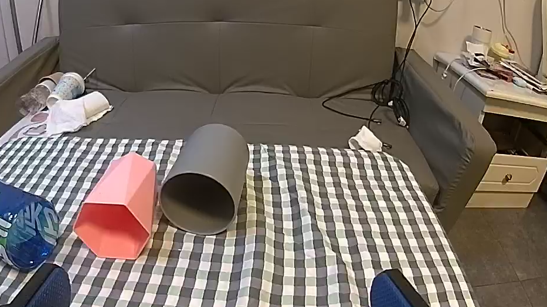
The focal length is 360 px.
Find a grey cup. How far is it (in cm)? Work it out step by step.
Position in the image: (200, 191)
Edge pixels: (188, 231), (223, 124)
Apparent size = √((223 - 188)² + (231 - 124)²) = 113 px
Physical size ≈ 11.3 cm
Distance from the camera = focal length × physical size / apparent size = 360 × 11.3 / 113 = 36.0 cm
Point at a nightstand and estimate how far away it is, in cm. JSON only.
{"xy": [530, 136], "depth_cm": 98.7}
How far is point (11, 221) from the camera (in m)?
0.253
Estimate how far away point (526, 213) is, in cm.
106.1
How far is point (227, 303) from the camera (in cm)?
26.7
